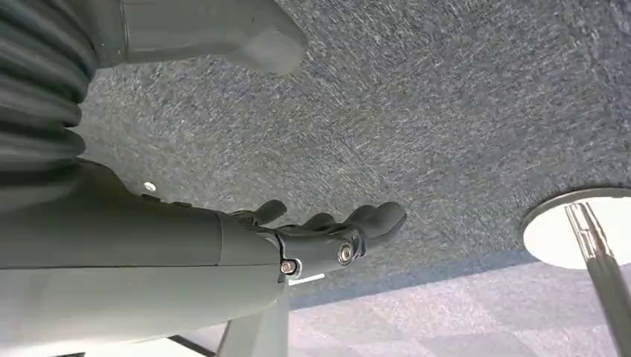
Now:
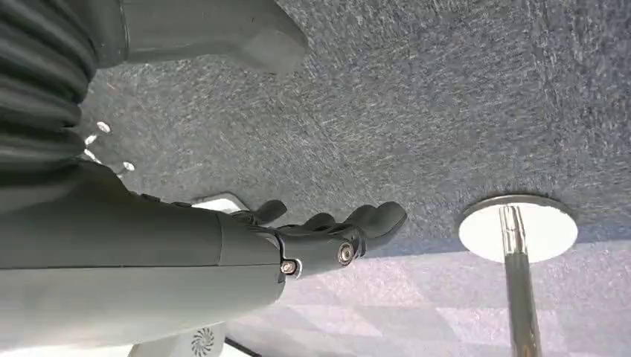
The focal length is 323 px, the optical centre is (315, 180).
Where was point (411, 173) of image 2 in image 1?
[457, 185]
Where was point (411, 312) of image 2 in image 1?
[485, 340]
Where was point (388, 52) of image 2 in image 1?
[411, 65]
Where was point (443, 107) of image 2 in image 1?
[480, 109]
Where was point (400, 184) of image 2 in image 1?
[448, 198]
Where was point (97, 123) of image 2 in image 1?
[144, 184]
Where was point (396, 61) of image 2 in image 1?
[421, 72]
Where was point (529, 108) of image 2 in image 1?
[578, 92]
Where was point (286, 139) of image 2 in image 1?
[322, 170]
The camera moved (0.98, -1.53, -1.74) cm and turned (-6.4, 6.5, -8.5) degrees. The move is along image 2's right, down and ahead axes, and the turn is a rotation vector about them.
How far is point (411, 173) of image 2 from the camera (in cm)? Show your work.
Match in image 1: (457, 185)
Lens distortion: small
Without the rotation = (457, 185) rotated by (6.4, -6.5, 8.5) degrees = (416, 167)
Disparity in y = 167 - 173 = -6 px, too small to triangulate
Depth ≈ 83.3 cm
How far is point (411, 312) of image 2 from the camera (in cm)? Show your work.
Match in image 1: (485, 340)
Lens distortion: small
Without the rotation = (485, 340) rotated by (6.4, -6.5, 8.5) degrees = (414, 310)
Disparity in x = 414 - 411 = 3 px, too small to triangulate
Depth ≈ 143.2 cm
